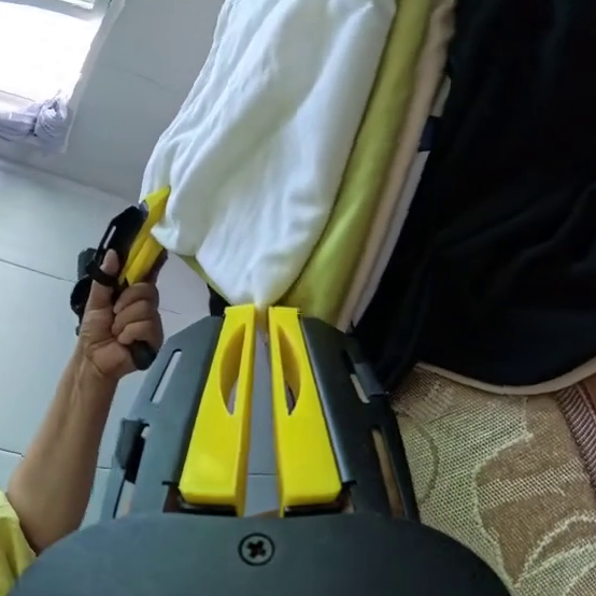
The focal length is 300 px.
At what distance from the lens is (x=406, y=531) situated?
0.045 metres

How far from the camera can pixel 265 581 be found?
0.036 metres

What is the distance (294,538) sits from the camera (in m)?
0.043

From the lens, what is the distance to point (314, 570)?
38 millimetres

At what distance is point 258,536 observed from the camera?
0.043m

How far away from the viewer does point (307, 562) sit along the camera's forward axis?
0.130 feet

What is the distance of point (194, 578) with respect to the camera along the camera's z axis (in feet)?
0.113

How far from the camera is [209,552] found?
39 millimetres

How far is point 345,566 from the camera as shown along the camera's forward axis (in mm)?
39
